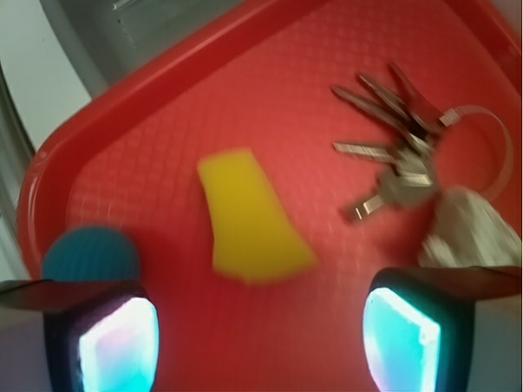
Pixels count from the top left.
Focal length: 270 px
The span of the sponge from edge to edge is 3.2 centimeters.
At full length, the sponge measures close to 5.7 centimeters.
